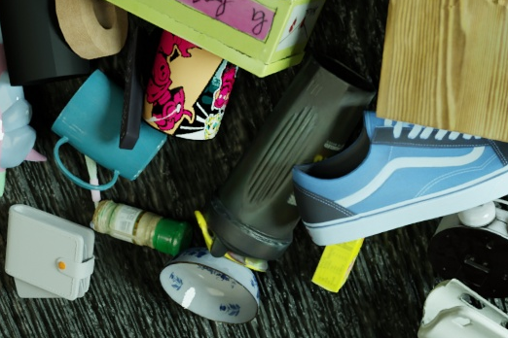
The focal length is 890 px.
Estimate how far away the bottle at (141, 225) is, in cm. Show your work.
Edge pixels: (93, 214), (189, 243)
Real size across the view ≈ 11.3 cm
Apparent size = √((189 - 93)² + (243 - 214)²) = 100 px
Distance from the camera = focal length × real size / apparent size = 890 × 11.3 / 100 = 100.6 cm
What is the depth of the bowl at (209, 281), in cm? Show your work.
Edge pixels: (162, 269), (258, 310)
Real size across the view ≈ 11.2 cm
Apparent size = √((258 - 162)² + (310 - 269)²) = 104 px
Distance from the camera = focal length × real size / apparent size = 890 × 11.2 / 104 = 95.8 cm
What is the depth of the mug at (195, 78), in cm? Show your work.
Edge pixels: (197, 46), (168, 134)
Real size across the view ≈ 9.5 cm
Apparent size = √((197 - 168)² + (134 - 46)²) = 93 px
Distance from the camera = focal length × real size / apparent size = 890 × 9.5 / 93 = 90.9 cm
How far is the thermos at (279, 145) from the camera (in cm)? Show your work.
Edge pixels: (345, 67), (219, 255)
Real size across the view ≈ 22.3 cm
Apparent size = √((345 - 219)² + (255 - 67)²) = 226 px
Distance from the camera = focal length × real size / apparent size = 890 × 22.3 / 226 = 87.8 cm
